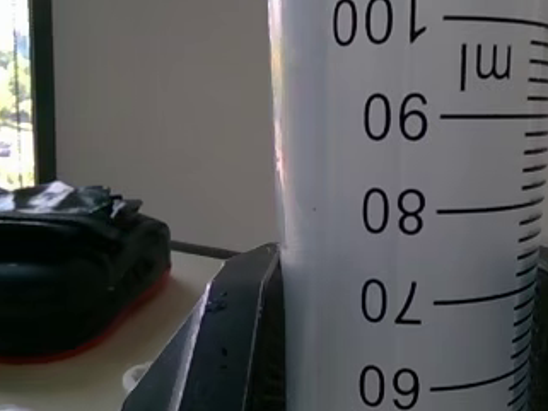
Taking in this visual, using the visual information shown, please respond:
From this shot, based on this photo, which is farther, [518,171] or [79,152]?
[79,152]

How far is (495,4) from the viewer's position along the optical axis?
0.073 meters

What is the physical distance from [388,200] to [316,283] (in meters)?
0.014

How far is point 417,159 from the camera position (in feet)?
0.243

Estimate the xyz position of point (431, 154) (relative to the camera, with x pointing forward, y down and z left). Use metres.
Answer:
(0.074, -0.006, -0.017)

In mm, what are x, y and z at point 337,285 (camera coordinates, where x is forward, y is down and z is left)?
(80, 10, -8)

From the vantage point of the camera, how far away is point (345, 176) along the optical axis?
0.077 meters

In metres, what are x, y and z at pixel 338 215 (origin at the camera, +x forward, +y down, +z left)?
(0.079, 0.001, -0.008)

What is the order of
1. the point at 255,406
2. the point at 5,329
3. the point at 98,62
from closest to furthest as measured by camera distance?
the point at 255,406, the point at 5,329, the point at 98,62

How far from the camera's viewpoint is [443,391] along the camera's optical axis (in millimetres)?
78

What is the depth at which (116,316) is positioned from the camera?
516mm

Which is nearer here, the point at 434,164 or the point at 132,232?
the point at 434,164

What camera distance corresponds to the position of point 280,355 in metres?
0.084

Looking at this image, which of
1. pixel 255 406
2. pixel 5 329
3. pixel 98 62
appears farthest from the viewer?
pixel 98 62

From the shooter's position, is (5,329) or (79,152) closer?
(5,329)

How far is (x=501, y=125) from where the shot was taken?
7.4cm

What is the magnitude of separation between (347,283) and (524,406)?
0.094ft

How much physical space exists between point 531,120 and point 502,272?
0.018 m

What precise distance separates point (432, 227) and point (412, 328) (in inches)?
0.47

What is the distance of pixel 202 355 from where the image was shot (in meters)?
0.070

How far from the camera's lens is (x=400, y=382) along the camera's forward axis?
0.257 ft
